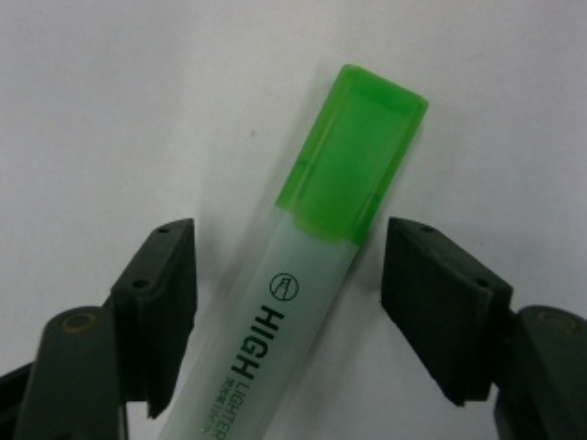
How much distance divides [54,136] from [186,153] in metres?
0.040

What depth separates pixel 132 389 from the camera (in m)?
0.064

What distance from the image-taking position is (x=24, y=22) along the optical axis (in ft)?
0.358

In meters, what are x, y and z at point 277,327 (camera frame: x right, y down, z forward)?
(-0.004, 0.027, 0.101)

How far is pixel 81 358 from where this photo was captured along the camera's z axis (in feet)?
0.167

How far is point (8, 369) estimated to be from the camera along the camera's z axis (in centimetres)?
11.4

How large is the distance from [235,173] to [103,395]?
7.5 cm

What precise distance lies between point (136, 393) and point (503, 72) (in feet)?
0.386

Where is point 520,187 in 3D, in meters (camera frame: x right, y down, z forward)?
(0.061, -0.009, 0.114)

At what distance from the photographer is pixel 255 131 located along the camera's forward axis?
0.112m

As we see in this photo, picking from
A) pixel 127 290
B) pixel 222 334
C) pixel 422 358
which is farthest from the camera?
pixel 222 334

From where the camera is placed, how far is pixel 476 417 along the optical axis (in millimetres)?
116

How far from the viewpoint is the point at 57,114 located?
11.0 cm

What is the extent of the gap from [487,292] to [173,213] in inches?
3.19

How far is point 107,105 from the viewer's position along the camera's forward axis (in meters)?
0.111

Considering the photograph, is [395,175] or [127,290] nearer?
[127,290]

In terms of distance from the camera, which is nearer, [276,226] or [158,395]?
[158,395]
